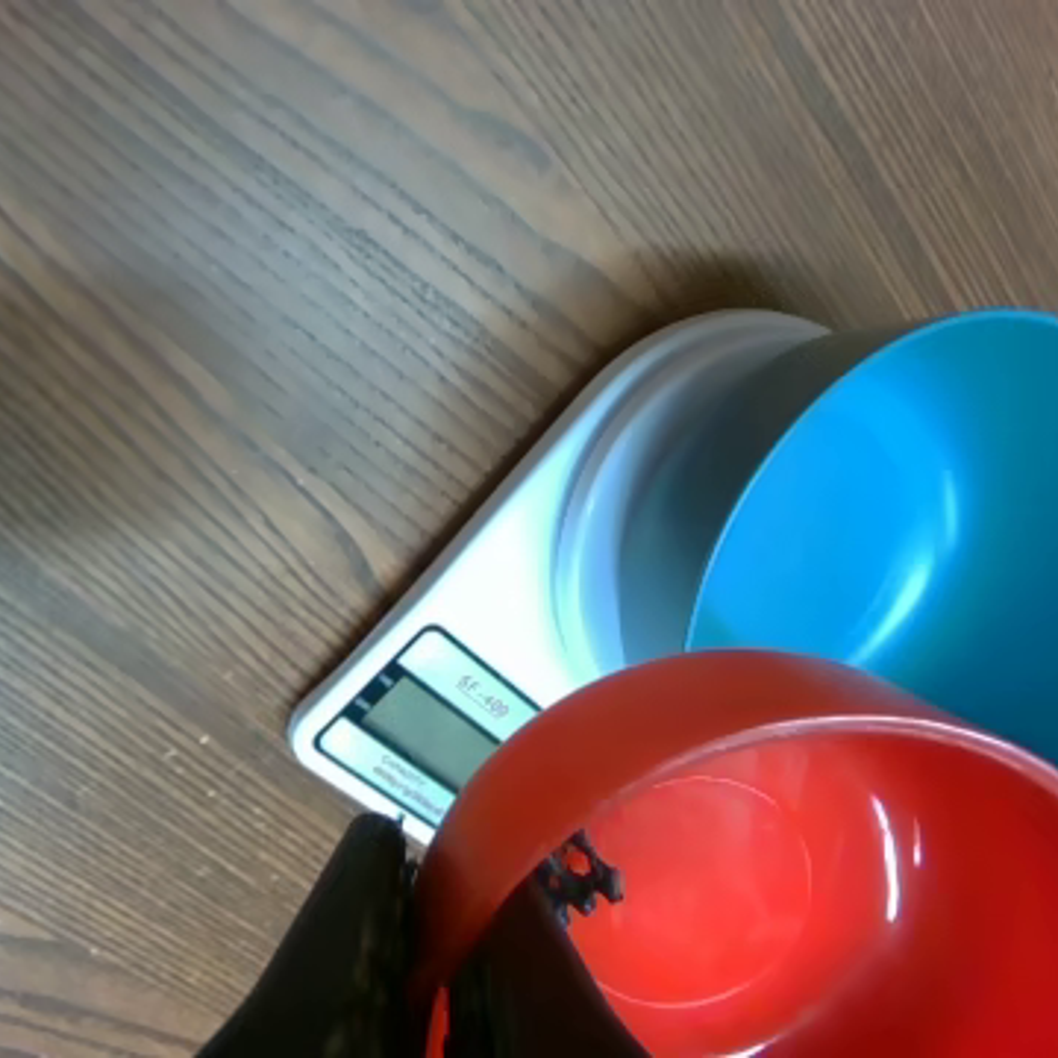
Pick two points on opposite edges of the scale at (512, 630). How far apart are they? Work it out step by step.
Physical size ≈ 20.8 cm
Edges: (363, 804), (798, 318)
Apparent size = sqrt((798 - 363)^2 + (804 - 318)^2) = 652 px
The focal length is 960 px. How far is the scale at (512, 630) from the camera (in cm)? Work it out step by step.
Depth = focal length * physical size / apparent size = 960 * 20.8 / 652 = 30.6 cm
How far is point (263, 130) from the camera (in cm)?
25.6
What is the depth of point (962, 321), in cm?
23.0
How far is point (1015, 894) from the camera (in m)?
0.089
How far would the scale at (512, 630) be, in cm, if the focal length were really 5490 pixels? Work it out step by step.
Depth = focal length * physical size / apparent size = 5490 * 20.8 / 652 = 175.1 cm
